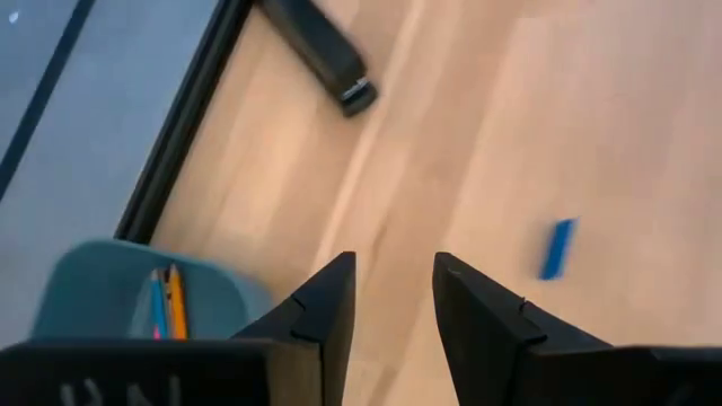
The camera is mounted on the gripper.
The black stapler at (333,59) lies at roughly 27 cm from the camera.
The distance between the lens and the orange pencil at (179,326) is 30 cm.
